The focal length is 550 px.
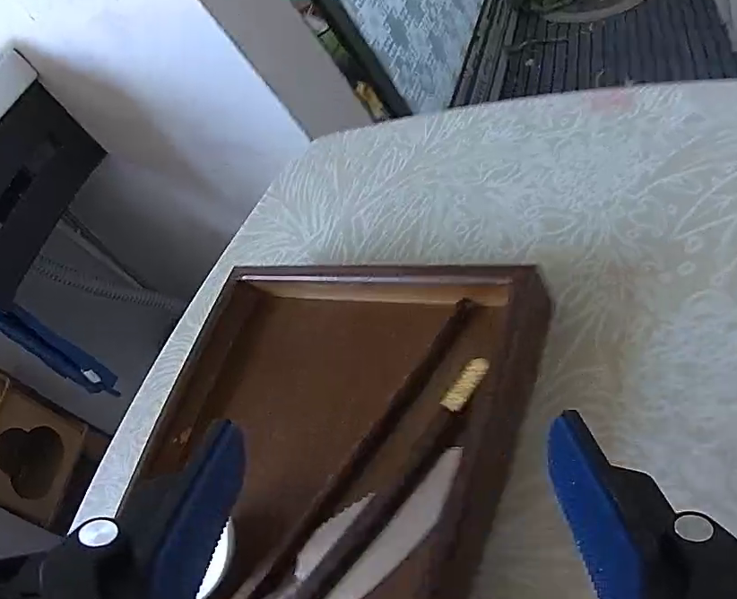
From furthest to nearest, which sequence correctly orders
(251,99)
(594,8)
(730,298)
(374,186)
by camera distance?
1. (594,8)
2. (251,99)
3. (374,186)
4. (730,298)

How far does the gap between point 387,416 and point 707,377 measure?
0.126 metres

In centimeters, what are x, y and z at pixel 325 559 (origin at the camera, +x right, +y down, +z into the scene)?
(-1.8, 10.1, 19.8)

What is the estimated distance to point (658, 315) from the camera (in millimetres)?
196

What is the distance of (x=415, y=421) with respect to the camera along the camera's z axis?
0.218 meters

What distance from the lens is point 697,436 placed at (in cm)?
16.3

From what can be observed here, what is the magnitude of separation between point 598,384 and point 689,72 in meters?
1.133

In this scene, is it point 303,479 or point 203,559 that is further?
point 303,479

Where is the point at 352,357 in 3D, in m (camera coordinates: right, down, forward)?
(-0.007, 0.027, 0.255)

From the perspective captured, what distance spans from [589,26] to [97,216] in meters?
1.305

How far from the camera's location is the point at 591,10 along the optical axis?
1.281 m

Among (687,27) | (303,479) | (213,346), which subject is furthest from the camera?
(687,27)

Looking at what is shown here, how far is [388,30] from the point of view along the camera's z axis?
930 millimetres

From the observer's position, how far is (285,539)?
8.29 inches

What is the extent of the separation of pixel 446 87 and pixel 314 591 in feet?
3.573

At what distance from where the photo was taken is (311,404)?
252 millimetres

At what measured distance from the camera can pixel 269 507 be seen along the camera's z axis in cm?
23.2

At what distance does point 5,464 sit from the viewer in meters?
0.959

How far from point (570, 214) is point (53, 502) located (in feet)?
3.983

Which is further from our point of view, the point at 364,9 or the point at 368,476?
the point at 364,9

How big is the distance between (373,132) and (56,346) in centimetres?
77.8

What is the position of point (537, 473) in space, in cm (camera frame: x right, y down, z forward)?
(6.2, 6.5, 19.0)

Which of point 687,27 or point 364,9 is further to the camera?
point 687,27
